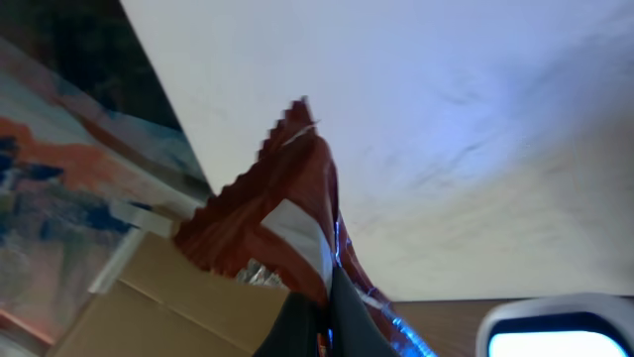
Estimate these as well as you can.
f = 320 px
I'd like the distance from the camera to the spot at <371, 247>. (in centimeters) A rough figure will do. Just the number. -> 35
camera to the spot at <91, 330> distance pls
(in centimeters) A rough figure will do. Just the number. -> 78
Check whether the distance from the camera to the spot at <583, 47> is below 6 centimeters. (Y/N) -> N
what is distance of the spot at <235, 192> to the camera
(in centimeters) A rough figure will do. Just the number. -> 10
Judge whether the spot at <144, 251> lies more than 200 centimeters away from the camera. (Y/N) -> N
